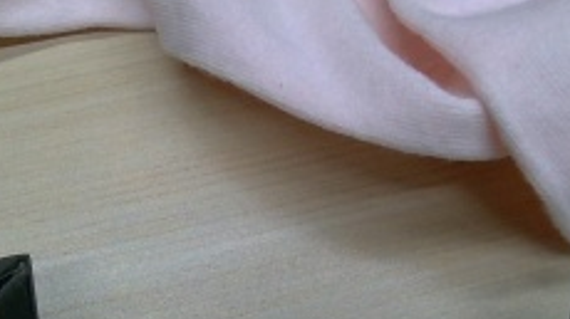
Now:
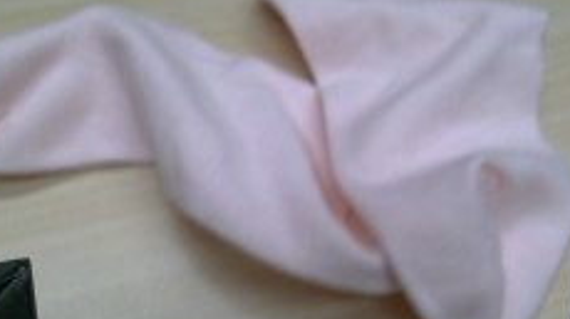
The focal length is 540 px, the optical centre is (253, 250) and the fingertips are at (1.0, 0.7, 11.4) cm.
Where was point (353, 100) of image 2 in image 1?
out of view
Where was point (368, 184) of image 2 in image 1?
[446, 11]
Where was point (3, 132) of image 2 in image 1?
out of view
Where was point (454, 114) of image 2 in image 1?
out of view
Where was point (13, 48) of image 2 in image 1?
out of view
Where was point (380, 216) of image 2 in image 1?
[472, 43]
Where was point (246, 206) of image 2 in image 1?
[274, 45]
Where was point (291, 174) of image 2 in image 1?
[333, 10]
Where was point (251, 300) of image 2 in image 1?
[282, 190]
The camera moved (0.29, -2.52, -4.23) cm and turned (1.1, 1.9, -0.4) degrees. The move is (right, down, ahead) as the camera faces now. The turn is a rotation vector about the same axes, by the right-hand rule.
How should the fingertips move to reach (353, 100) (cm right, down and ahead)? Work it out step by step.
Same point in image 1: out of view, so can't triangulate
Depth ≈ 18.1 cm
Right of the camera = (x − centre x) × depth / focal length = (353 − 253) × 18.1 / 540 = 3.4 cm
Down from the camera = (y − centre y) × depth / focal length = (100 − 250) × 18.1 / 540 = -5.0 cm
From the fingertips = (right, down, depth) − fingertips = (3.4, -5.0, 18.1) − (1.0, 0.7, 11.4) = (2.4, -5.7, 6.7) cm
Would closing now pinch that exact spot? no
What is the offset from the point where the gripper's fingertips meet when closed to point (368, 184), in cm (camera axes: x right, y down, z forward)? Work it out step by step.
Same point in image 1: (446, 11)
Lens distortion: small
Without the rotation = (446, 11) rotated by (-1.1, -1.9, 0.4) degrees = (426, 27)
Shift in y = 27 − 184 = -157 px
Pixels from centre = 27 − 250 = -223 px
Depth = (focal length × move down − pixels from centre × move ahead) / shift = (540 × (-2.52) − (-223) × (-4.23)) / (-157) = (-1360.8 − 943.29) / (-157) = -2304.09 / (-157) = 14.7 cm
Right of the camera = (x − centre x) × depth / focal length = (368 − 253) × 14.7 / 540 = 3.1 cm
Down from the camera = (y − centre y) × depth / focal length = (184 − 250) × 14.7 / 540 = -1.8 cm
From the fingertips = (right, down, depth) − fingertips = (3.1, -1.8, 14.7) − (1.0, 0.7, 11.4) = (2.1, -2.5, 3.3) cm
Would closing now pinch that exact spot? no
